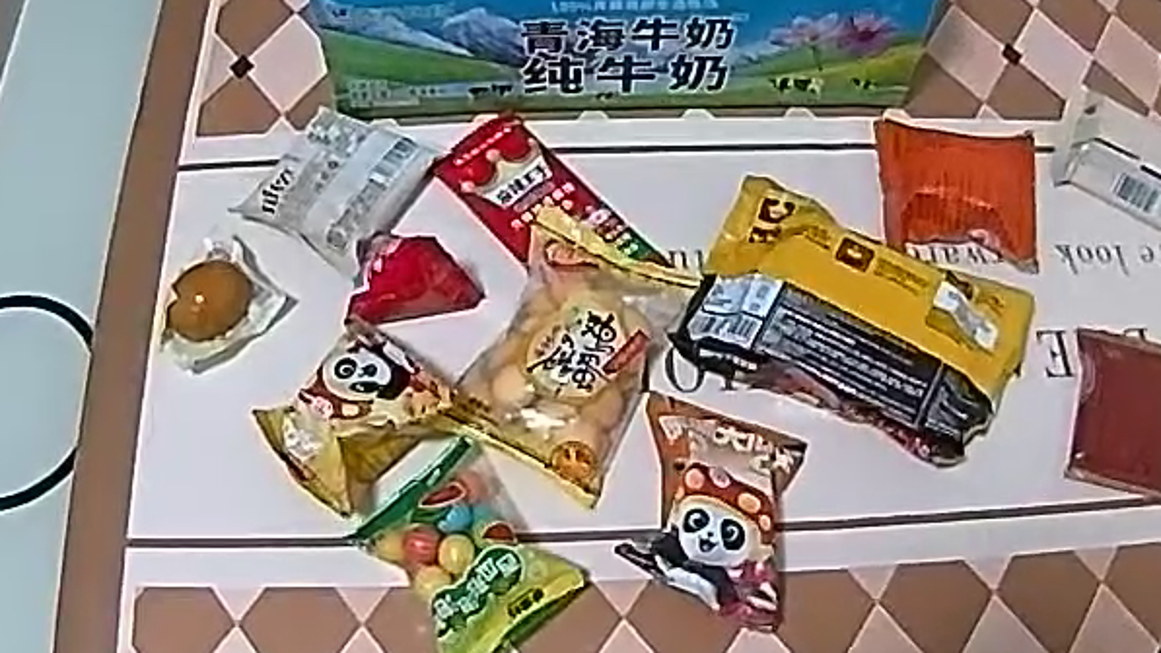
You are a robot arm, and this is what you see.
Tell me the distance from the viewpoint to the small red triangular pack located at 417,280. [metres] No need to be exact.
Approx. 0.60 metres.

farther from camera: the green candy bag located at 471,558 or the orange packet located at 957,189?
The orange packet.

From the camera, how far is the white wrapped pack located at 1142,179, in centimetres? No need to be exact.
Approx. 64 centimetres.

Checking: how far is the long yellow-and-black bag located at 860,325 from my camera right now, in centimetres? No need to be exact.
Approx. 57 centimetres.

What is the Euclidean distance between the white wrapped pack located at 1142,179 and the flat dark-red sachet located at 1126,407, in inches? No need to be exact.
Approx. 6 inches.

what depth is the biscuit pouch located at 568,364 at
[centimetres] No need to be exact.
Approx. 58 centimetres.

